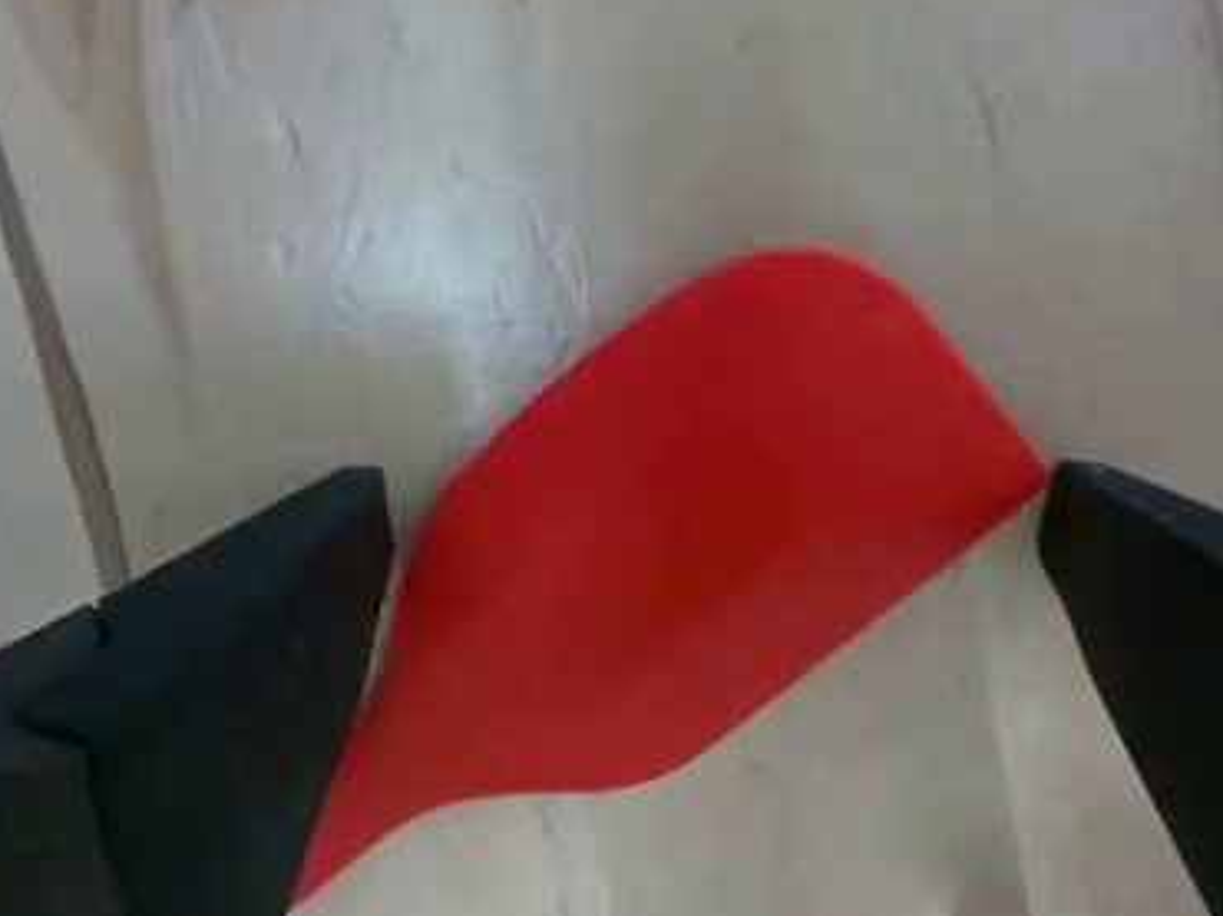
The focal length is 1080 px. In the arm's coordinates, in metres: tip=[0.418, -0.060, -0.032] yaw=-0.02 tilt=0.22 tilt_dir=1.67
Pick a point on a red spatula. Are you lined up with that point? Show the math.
Red spatula: pixel (699, 527)
Going straight down, the gripper lands at: (744, 518)
Error right in the picture: about -0.005 m
Error up in the picture: about 0.006 m
Picture right, in the arm's axes = (cos(yaw), sin(yaw)) = (cos(-0.02), sin(-0.02)) = (1.000, -0.020)
Picture up, in the arm's axes = (-sin(yaw), cos(yaw)) = (0.020, 1.000)
Move = error right * picture right + error up * picture up = -0.005 * (1.000, -0.020) + 0.006 * (0.020, 1.000) = (-0.005, 0.006) m
Goal = tip + move = (0.418, -0.060) + (-0.005, 0.006) = (0.413, -0.054) m
Distance to move = sqrt((-0.005)^2 + 0.006^2) = 0.008 m
Lined up (within 0.02 m)? 0.008 < 0.02, so yes
